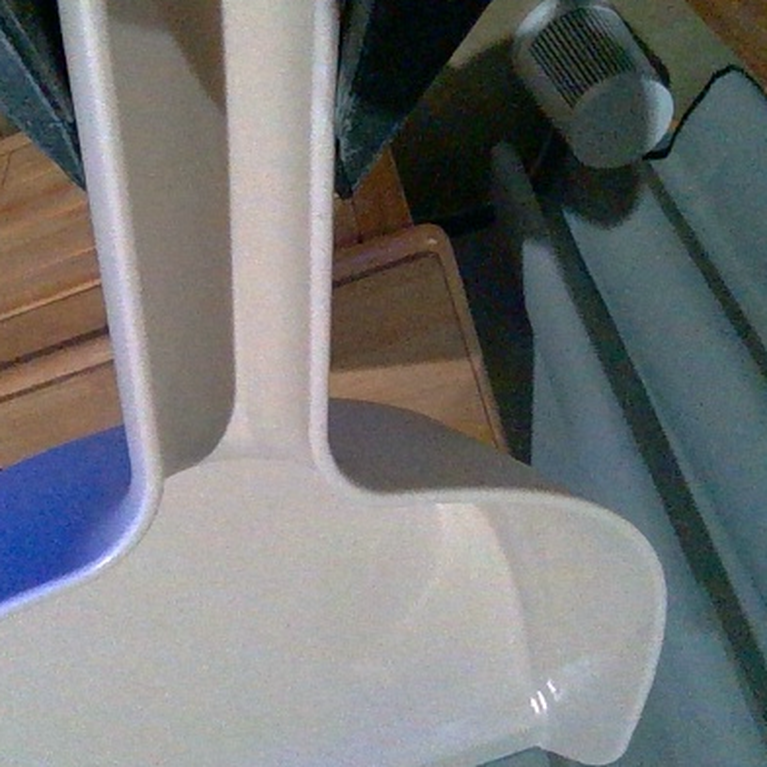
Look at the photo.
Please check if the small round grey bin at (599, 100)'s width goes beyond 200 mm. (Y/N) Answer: N
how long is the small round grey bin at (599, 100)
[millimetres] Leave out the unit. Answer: 212
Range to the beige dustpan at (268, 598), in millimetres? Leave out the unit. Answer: 218
